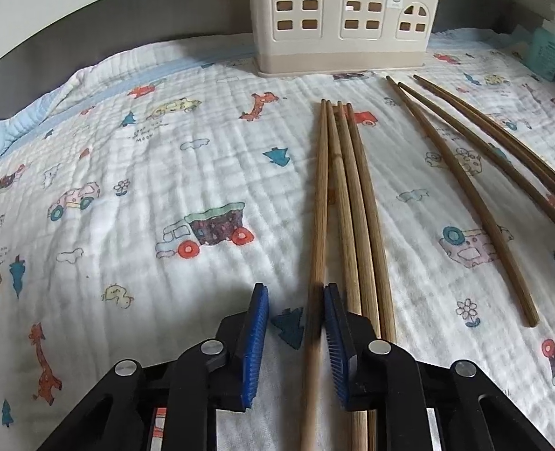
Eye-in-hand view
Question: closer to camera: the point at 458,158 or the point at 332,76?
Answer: The point at 458,158

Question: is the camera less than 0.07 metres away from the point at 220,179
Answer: No

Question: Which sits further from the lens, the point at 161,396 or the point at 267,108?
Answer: The point at 267,108

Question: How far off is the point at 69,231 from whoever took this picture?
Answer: 0.158 metres

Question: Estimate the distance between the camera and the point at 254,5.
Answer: 0.200 metres

